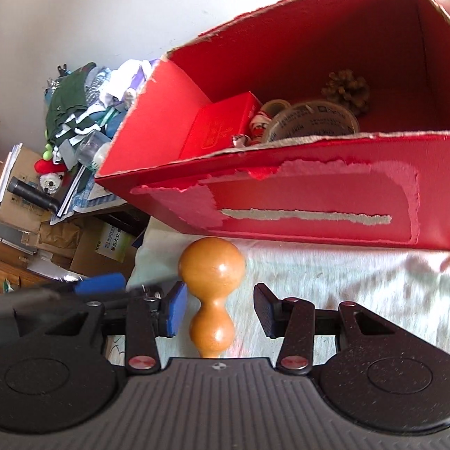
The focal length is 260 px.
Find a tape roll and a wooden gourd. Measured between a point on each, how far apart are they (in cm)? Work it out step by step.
Tape roll: at (318, 118), depth ≈ 20.1 cm
Wooden gourd: at (212, 267), depth ≈ 20.4 cm
Difference in the image plane ≈ 15.6 cm
Depth difference = 20.4 - 20.1 = 0.3 cm
Distance = sqrt(difference in the image plane^2 + depth difference^2) = sqrt(15.6^2 + 0.3^2) = 15.6 cm
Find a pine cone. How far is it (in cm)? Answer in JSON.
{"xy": [347, 91], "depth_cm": 21.2}
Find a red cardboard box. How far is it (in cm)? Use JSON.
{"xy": [417, 179], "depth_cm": 9.0}
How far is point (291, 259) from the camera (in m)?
0.214
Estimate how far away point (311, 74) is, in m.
0.246
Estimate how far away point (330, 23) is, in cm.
17.5
